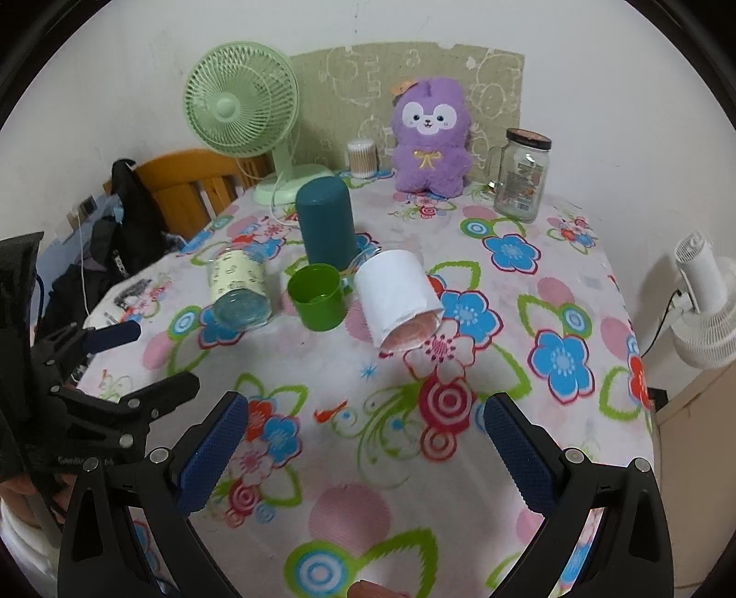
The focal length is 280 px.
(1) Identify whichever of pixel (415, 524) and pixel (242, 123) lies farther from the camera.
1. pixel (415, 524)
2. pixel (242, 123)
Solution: 2
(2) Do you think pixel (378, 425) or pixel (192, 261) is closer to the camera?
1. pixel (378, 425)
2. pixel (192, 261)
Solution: 1
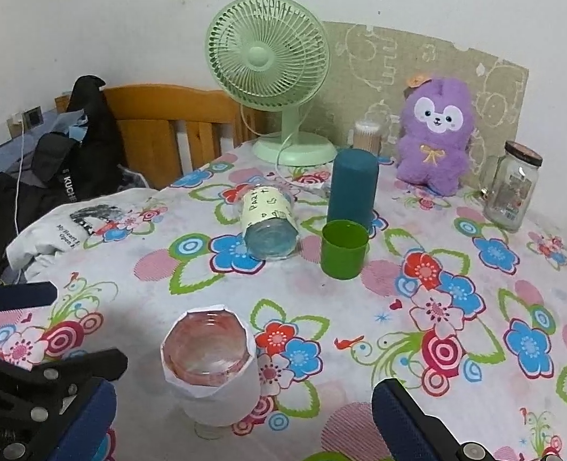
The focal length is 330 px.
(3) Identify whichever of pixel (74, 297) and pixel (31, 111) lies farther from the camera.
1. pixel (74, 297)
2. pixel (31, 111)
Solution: 2
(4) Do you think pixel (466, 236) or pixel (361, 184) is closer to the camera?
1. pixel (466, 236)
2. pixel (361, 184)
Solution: 2
